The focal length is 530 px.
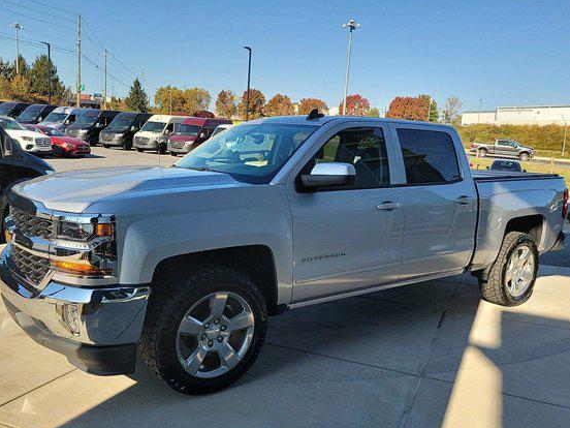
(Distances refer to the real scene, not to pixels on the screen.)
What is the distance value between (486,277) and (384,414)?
280 centimetres

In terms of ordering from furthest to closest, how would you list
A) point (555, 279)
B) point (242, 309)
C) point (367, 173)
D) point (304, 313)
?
point (555, 279) → point (304, 313) → point (367, 173) → point (242, 309)

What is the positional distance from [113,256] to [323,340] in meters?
2.23

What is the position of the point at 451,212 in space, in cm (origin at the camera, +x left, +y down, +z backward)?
(-153, -1, -488)

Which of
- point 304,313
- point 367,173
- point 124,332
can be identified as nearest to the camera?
point 124,332

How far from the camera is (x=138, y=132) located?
2805 cm

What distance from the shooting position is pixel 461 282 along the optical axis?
6.85 meters

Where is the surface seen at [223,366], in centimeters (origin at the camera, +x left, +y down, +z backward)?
(41, 102, -358)

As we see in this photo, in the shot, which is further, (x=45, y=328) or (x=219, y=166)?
(x=219, y=166)

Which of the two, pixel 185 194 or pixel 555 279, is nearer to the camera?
pixel 185 194

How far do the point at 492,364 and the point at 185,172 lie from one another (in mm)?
2839

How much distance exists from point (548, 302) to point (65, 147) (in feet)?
66.2

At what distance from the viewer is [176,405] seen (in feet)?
11.2

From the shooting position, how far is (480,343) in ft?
15.2

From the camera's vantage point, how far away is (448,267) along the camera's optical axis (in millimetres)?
5066

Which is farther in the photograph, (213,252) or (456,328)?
(456,328)

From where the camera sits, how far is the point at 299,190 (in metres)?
3.82

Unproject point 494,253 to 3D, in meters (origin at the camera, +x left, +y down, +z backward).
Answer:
(-2.17, 0.41, -5.49)

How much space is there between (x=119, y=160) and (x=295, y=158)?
1956cm

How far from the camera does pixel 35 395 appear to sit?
345 centimetres

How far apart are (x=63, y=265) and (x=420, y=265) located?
3.00 metres

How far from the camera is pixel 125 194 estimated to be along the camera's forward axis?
3.18 meters

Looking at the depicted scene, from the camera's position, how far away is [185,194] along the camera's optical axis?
3.32m
